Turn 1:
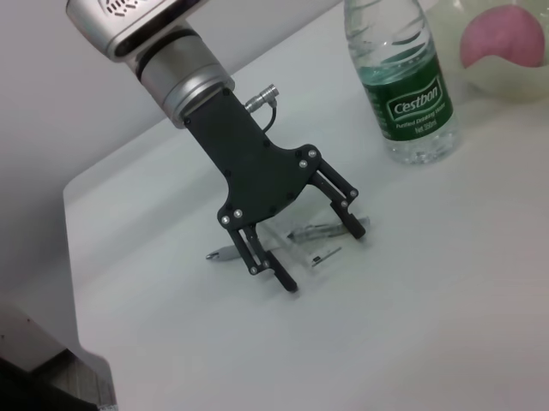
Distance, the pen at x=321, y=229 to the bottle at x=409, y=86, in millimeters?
129

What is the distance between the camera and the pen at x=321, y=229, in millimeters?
421

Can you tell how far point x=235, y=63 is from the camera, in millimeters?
831

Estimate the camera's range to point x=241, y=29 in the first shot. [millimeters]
810

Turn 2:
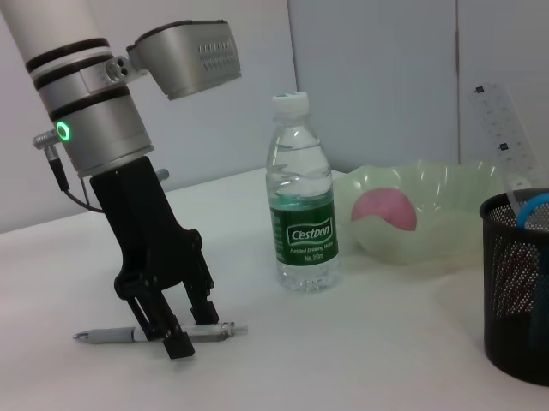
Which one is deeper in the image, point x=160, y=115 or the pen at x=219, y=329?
point x=160, y=115

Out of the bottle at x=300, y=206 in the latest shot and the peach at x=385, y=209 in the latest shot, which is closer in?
bottle

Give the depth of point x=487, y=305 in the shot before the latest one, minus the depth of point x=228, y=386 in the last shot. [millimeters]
-60

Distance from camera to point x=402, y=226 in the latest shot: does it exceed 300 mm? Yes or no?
yes

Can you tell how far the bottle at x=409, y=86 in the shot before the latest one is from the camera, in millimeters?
384

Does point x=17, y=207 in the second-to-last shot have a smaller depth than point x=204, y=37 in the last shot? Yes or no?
no

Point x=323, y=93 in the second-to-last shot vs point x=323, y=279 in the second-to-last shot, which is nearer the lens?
point x=323, y=279 in the second-to-last shot

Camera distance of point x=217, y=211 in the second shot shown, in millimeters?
743

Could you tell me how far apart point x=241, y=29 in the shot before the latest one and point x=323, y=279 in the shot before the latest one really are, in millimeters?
547

